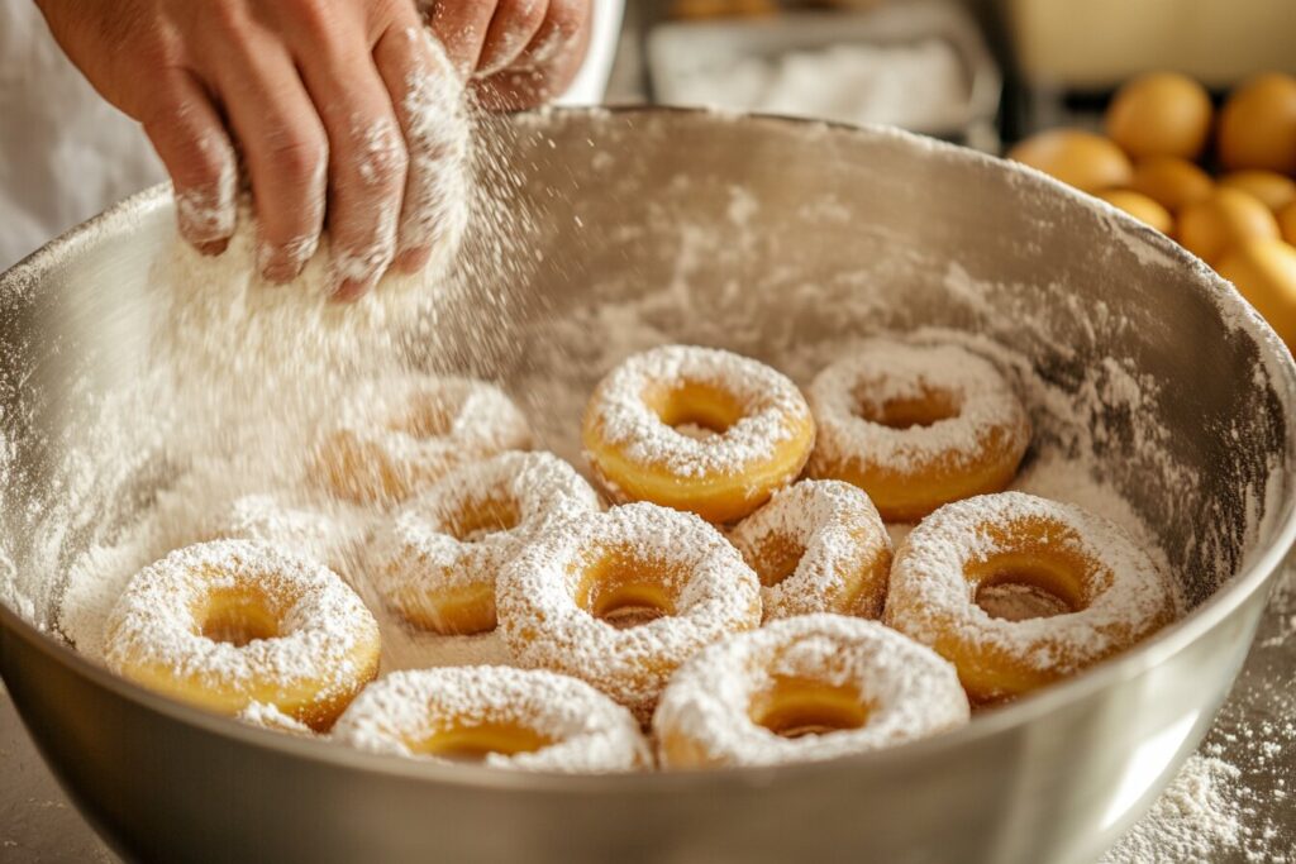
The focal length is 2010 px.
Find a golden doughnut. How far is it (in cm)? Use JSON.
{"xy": [495, 720], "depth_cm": 51.7}
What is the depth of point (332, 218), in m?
0.560
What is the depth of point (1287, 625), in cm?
61.7
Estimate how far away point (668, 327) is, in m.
0.731
